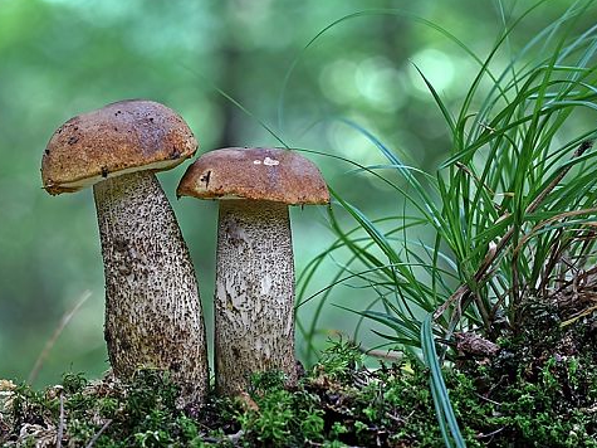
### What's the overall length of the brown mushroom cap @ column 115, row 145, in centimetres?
Approx. 6.2 centimetres.

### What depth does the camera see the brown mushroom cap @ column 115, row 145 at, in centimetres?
Approx. 38.9 centimetres.

